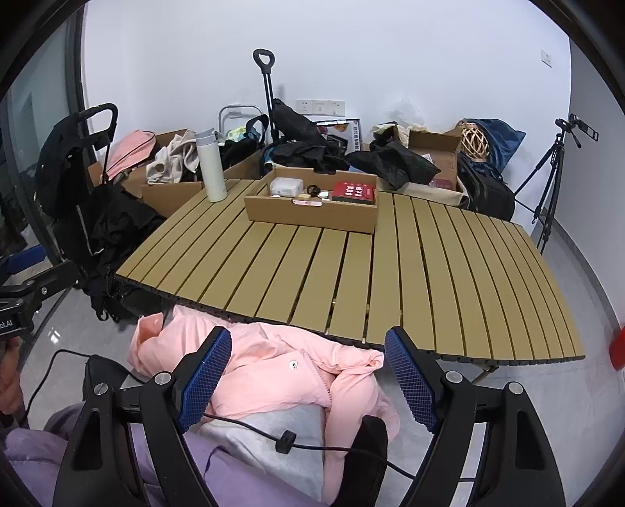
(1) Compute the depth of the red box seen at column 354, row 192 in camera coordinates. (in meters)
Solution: Roughly 0.616 m.
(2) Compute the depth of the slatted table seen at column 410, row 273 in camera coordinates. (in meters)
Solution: Roughly 0.446 m.
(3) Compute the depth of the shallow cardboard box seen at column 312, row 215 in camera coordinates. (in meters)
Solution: Roughly 0.537 m.
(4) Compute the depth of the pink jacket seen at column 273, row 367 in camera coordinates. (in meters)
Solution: Roughly 0.275 m.
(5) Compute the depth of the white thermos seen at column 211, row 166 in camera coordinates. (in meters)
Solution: Roughly 0.605 m.
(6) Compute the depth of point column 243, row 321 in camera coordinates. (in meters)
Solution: Roughly 0.381 m.
